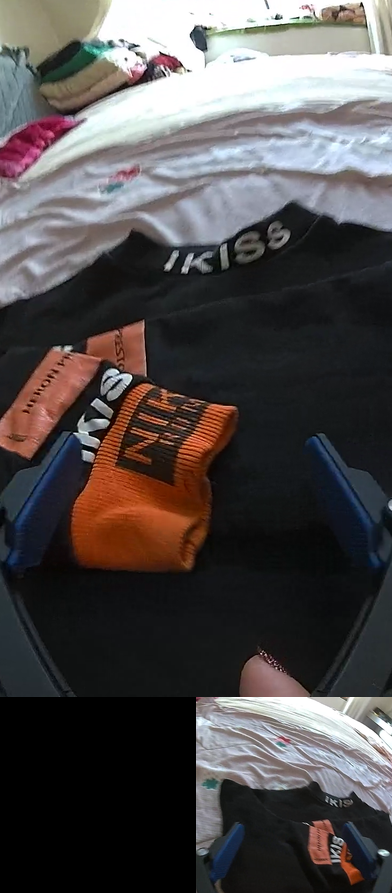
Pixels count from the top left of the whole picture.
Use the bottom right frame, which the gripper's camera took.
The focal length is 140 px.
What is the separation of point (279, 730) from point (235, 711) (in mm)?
213

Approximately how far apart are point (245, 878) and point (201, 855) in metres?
0.10

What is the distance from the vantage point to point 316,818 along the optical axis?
27.8cm

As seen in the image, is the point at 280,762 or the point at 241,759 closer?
the point at 241,759

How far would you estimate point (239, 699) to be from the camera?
1.930 feet

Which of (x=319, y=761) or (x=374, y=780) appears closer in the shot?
(x=319, y=761)

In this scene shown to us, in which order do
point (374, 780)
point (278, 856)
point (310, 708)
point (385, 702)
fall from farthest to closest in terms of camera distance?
point (385, 702), point (310, 708), point (374, 780), point (278, 856)

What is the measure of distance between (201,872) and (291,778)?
29.3 centimetres

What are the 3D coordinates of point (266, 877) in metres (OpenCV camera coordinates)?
(-0.034, 0.104, 0.147)

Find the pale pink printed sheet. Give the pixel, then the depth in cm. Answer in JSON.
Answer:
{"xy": [225, 746], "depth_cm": 31.4}

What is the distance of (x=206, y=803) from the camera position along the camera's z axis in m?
0.21

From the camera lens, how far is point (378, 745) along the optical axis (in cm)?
91.1

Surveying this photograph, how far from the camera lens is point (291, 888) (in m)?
0.15

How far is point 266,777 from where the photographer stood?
0.983 ft

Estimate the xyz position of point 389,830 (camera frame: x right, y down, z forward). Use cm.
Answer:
(28.1, 10.8, 32.3)

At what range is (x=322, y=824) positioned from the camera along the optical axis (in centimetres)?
26.6

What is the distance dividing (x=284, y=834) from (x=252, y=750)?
0.24 m

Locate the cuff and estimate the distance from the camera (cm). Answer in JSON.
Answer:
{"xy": [353, 871], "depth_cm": 19.5}

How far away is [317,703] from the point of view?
3.943 ft
